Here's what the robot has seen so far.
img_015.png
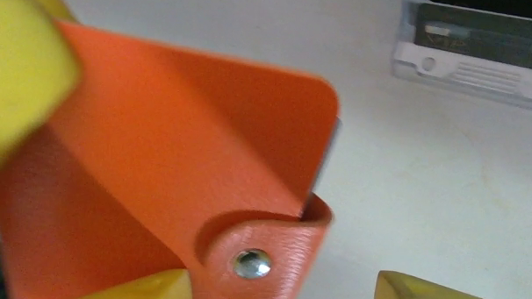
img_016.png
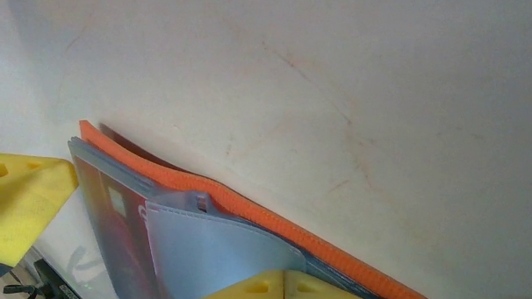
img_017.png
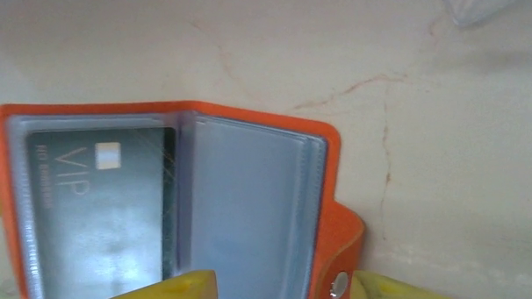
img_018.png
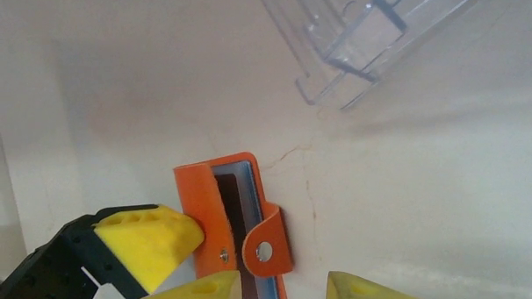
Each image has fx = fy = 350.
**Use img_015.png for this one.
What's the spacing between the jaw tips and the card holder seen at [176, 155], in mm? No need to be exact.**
48

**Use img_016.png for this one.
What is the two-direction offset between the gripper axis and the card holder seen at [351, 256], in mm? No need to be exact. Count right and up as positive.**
+16, +16

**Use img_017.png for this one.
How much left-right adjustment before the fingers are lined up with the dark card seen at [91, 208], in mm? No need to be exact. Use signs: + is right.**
-77

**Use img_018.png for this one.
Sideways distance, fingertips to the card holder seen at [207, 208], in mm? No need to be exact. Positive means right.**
-47

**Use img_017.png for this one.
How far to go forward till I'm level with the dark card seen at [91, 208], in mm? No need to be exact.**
45

